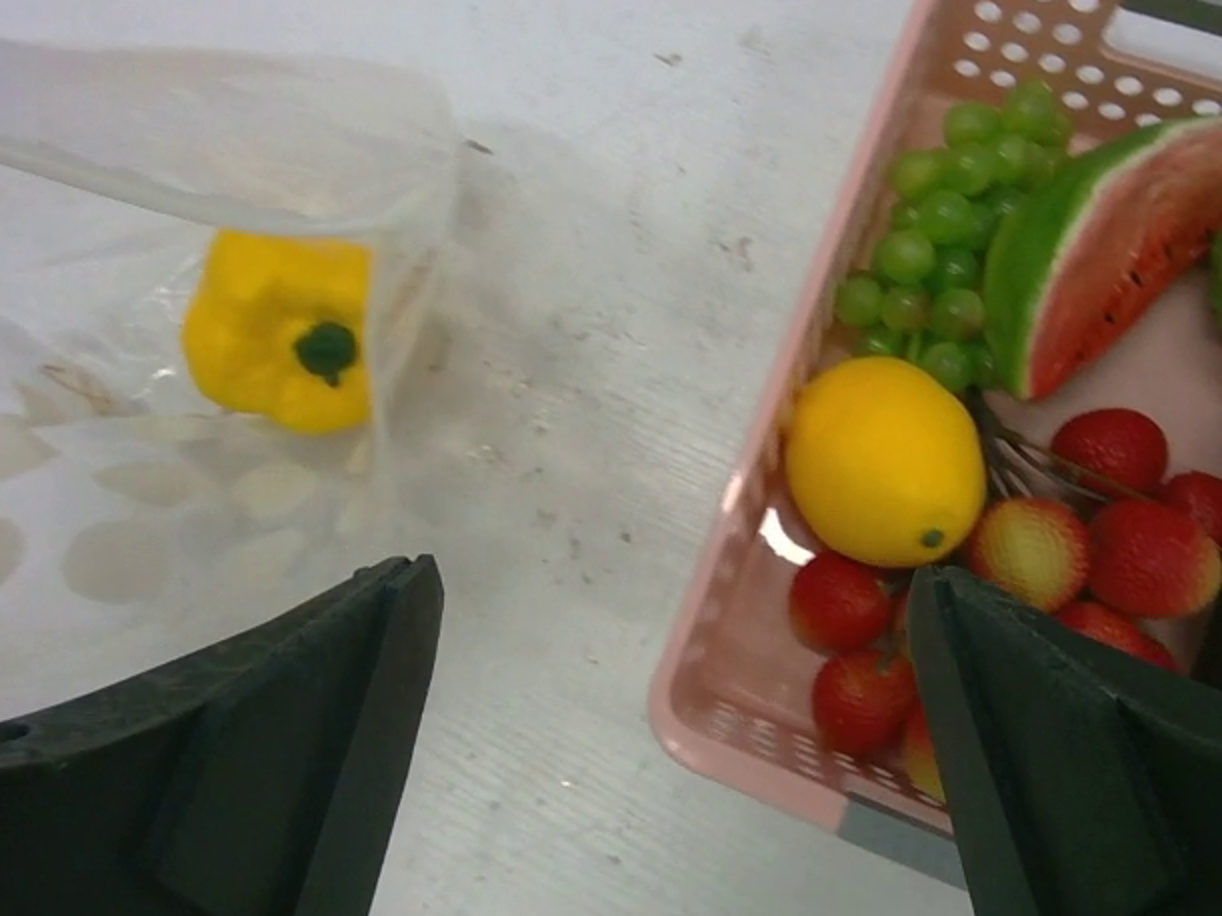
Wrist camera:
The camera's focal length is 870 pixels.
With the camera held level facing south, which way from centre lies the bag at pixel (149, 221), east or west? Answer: east
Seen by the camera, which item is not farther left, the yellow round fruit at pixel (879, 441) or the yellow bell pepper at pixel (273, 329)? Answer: the yellow round fruit
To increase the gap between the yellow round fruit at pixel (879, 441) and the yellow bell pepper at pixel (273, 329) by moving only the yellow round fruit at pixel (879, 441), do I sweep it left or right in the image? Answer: right
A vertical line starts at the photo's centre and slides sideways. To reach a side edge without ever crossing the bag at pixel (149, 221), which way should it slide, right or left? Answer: right
